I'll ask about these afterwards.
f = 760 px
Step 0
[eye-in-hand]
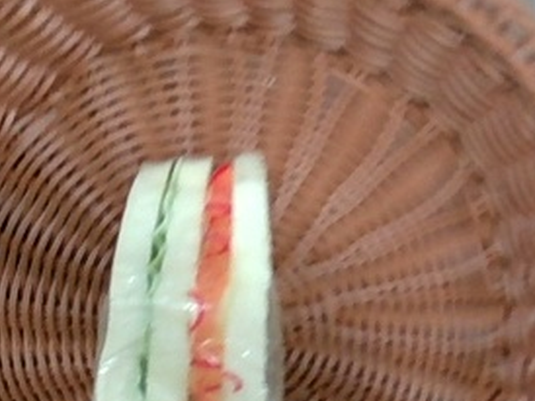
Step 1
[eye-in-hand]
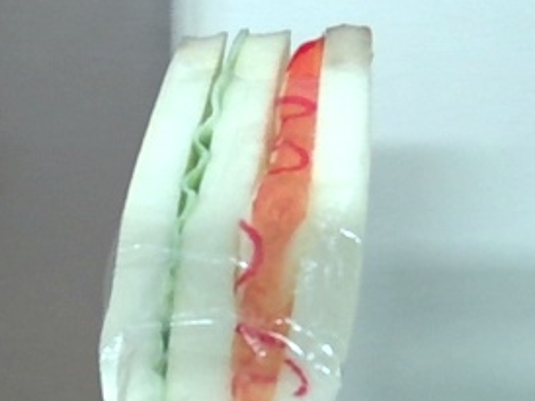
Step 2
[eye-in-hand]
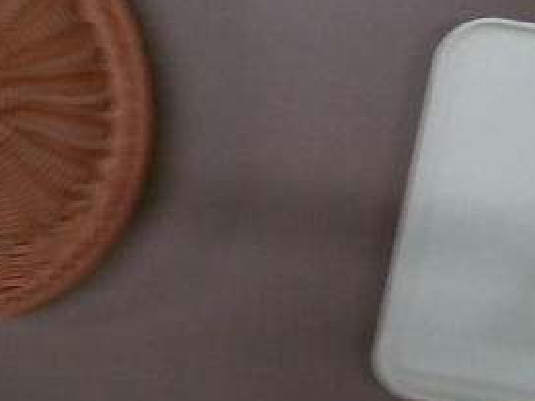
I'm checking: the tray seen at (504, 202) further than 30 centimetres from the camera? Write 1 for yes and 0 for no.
1
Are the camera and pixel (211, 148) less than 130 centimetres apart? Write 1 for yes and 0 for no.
1
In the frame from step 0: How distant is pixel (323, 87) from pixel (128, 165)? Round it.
The Euclidean distance from pixel (128, 165) to pixel (323, 87) measures 8 centimetres.
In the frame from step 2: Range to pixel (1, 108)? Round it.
Along the camera's viewing axis, pixel (1, 108) is 53 centimetres out.
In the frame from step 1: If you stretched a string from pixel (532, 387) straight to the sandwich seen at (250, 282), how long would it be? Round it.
The direct distance between pixel (532, 387) and the sandwich seen at (250, 282) works out to 26 centimetres.
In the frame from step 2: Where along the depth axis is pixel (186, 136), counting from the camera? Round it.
The z-distance from the camera to pixel (186, 136) is 53 centimetres.
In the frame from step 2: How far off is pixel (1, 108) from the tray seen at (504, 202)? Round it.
As the crow flies, the tray seen at (504, 202) to pixel (1, 108) is 35 centimetres.
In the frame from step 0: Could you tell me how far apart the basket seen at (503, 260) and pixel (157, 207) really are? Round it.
The distance separating the basket seen at (503, 260) and pixel (157, 207) is roughly 13 centimetres.
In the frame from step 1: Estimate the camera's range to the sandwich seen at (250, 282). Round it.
The image puts the sandwich seen at (250, 282) at a depth of 14 centimetres.
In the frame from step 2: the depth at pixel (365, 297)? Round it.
The scene depth at pixel (365, 297) is 54 centimetres.
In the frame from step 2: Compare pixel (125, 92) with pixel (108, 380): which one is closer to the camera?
Between pixel (108, 380) and pixel (125, 92), the nearer to the camera turns out to be pixel (125, 92).
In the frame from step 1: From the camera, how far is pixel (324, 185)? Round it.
From the lens, pixel (324, 185) is about 15 centimetres away.
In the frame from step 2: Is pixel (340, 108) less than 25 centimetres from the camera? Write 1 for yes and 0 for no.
0
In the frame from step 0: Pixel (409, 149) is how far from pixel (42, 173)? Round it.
In the real scene, pixel (42, 173) and pixel (409, 149) are separated by 14 centimetres, point to point.
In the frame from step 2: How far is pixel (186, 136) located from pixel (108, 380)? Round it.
A straight line from pixel (186, 136) to pixel (108, 380) would be 20 centimetres long.
